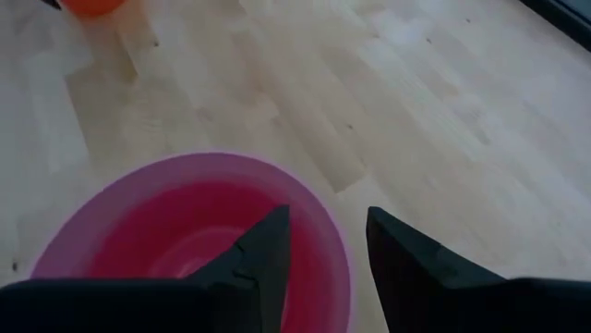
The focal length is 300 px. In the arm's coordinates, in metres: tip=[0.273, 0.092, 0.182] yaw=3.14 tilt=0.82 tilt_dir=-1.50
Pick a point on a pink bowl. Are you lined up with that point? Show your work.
Pink bowl: at (173, 213)
Going straight down, the gripper lands at: (325, 251)
Error right in the picture ~ -0.095 m
Error up in the picture ~ 0.027 m
Picture right, in the arm's axes = (cos(yaw), sin(yaw)) = (cos(3.14), sin(3.14)) = (-1.000, 0.002)
Picture up, in the arm's axes = (-sin(yaw), cos(yaw)) = (-0.002, -1.000)
Move = error right * picture right + error up * picture up = -0.095 * (-1.000, 0.002) + 0.027 * (-0.002, -1.000) = (0.095, -0.027) m
Target = tip + move = (0.273, 0.092) + (0.095, -0.027) = (0.368, 0.065) m
Distance to move = sqrt(0.095**2 + (-0.027)**2) = 0.099 m
Lined up (within 0.02 m)? 0.099 >= 0.02, so no
